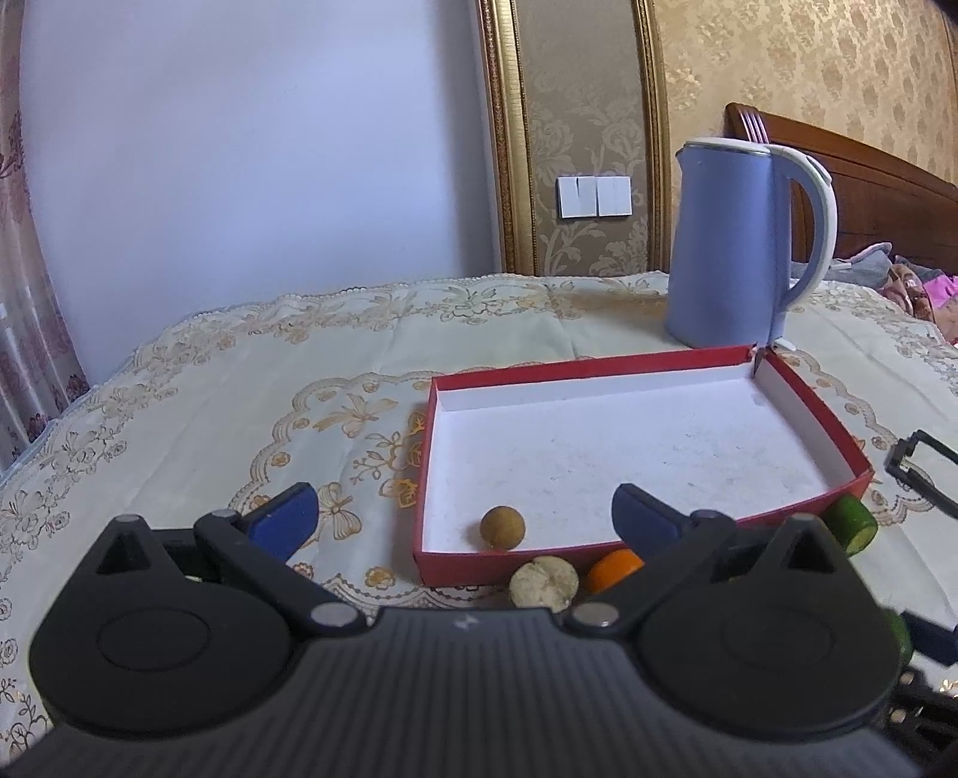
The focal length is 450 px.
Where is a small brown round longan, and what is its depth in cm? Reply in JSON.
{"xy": [500, 528], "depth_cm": 24.1}
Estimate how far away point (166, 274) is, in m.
0.91
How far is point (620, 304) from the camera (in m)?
0.57
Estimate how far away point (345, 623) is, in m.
0.06
